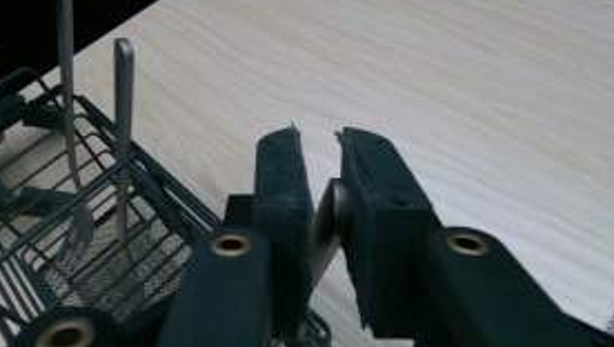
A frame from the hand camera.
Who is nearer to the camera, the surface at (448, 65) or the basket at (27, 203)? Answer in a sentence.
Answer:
Of the surface at (448, 65) and the basket at (27, 203), the camera is closer to the basket at (27, 203).
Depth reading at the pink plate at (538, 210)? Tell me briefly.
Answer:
I can't see the pink plate here.
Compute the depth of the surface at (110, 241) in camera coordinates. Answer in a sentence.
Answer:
From where the picture was taken, the surface at (110, 241) is about 34 cm away.
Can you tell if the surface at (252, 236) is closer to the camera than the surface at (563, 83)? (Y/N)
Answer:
Y.
